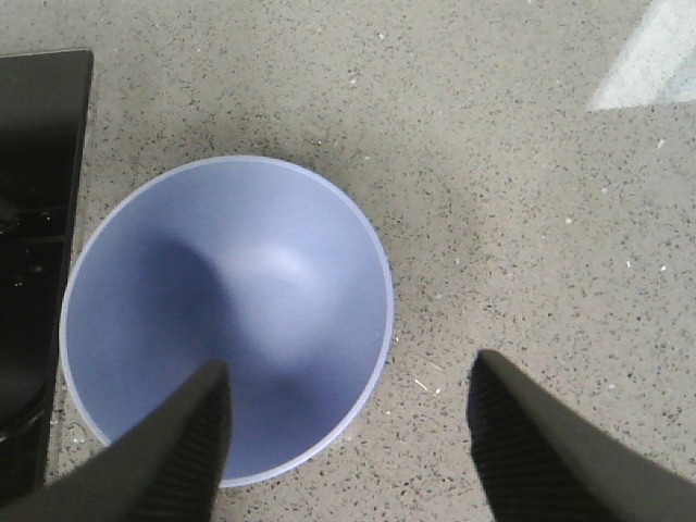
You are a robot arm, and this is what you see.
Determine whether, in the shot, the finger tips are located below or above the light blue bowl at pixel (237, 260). below
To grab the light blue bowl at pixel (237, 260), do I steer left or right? left
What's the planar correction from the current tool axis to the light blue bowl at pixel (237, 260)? left: 6.4 cm, down: 4.3 cm
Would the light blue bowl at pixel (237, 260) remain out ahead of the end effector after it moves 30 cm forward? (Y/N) N
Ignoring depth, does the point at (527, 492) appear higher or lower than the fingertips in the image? lower
